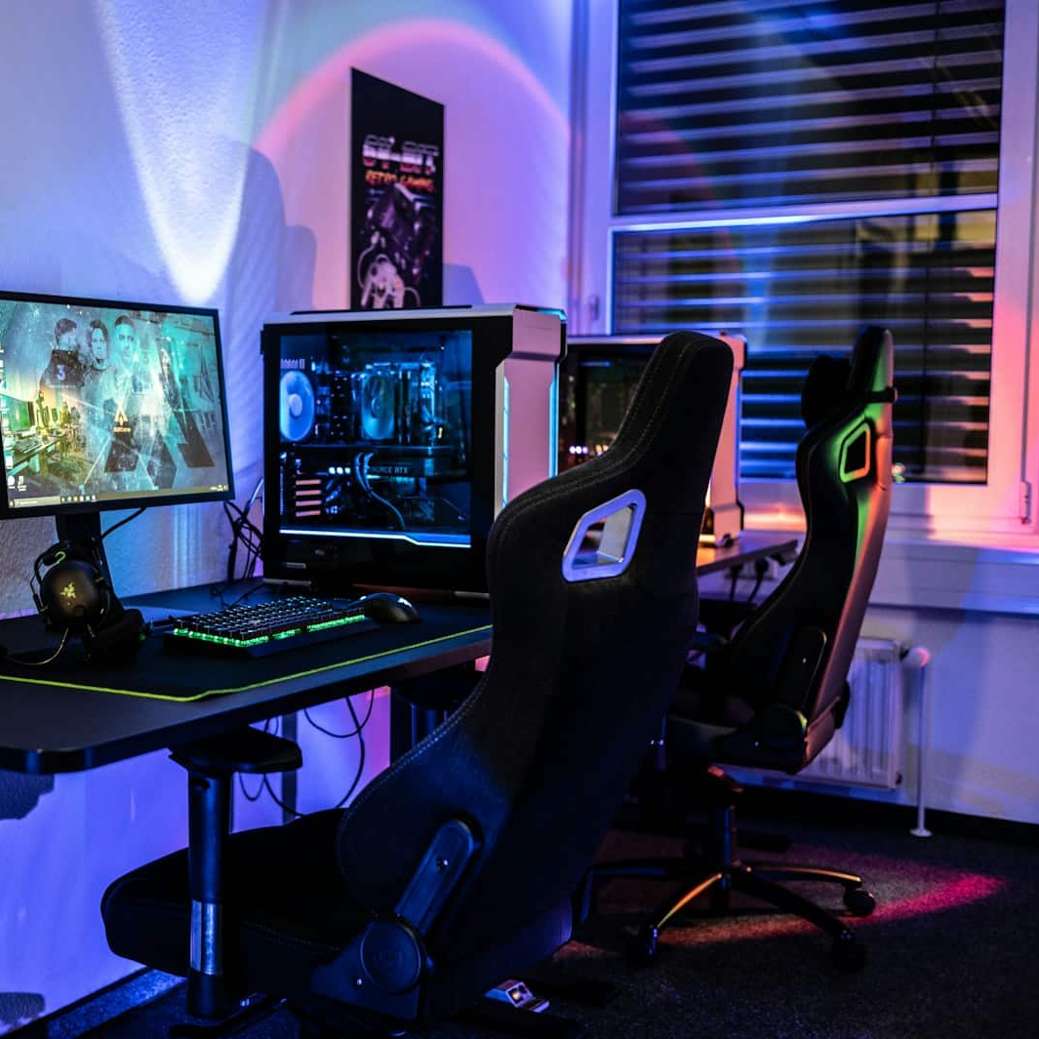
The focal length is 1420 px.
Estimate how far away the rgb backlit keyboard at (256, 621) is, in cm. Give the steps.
Edge pixels: (171, 642), (364, 611)
True span ≈ 26.0 cm
Span in pixels = √((364 − 171)² + (642 − 611)²) = 195 px
Distance = focal length × true span ÷ span in pixels = 1420 × 26.0 ÷ 195 = 189.3 cm
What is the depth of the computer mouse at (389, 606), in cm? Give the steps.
Edge pixels: (362, 610), (417, 608)
True span ≈ 8.1 cm
Span in pixels = √((417 − 362)² + (610 − 608)²) = 55 px
Distance = focal length × true span ÷ span in pixels = 1420 × 8.1 ÷ 55 = 209.1 cm
